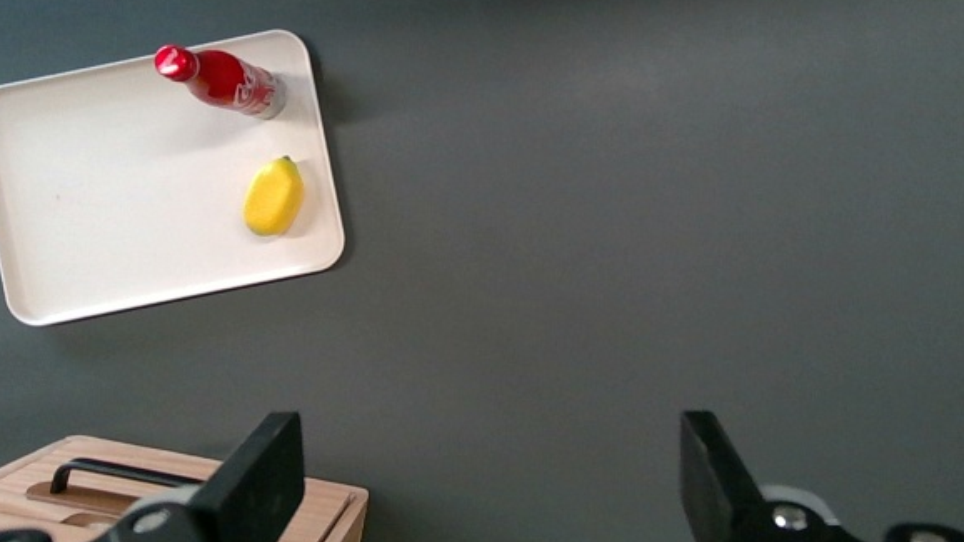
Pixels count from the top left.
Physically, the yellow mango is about 8 cm in length.
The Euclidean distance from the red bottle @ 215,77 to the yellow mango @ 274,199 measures 14 cm.
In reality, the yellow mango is 5 cm wide.
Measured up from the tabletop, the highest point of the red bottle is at 18 cm.
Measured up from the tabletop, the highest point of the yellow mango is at 5 cm.
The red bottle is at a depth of 56 cm.
